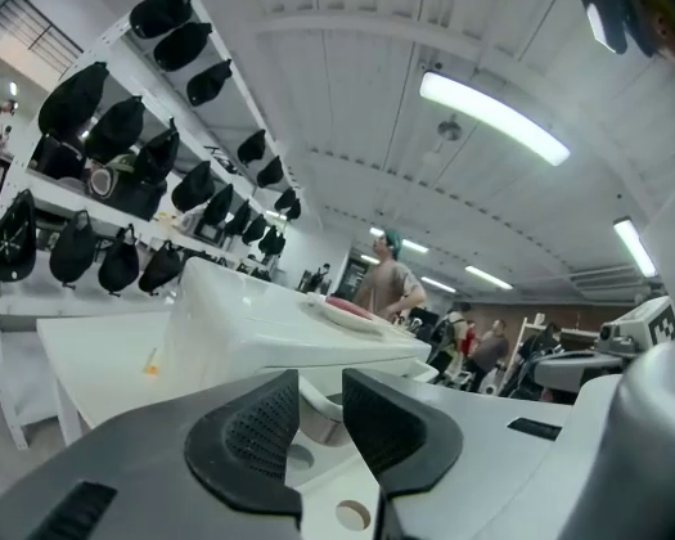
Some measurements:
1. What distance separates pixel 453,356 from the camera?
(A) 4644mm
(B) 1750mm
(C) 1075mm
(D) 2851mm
(D) 2851mm
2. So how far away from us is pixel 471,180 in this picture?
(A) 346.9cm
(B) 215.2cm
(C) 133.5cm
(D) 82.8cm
(B) 215.2cm
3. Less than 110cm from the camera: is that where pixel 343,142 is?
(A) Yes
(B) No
(B) No
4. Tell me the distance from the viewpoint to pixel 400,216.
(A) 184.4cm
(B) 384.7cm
(B) 384.7cm
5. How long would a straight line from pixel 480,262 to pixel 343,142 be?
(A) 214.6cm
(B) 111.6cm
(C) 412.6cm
(C) 412.6cm
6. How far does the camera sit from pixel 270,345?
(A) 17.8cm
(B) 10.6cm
(B) 10.6cm
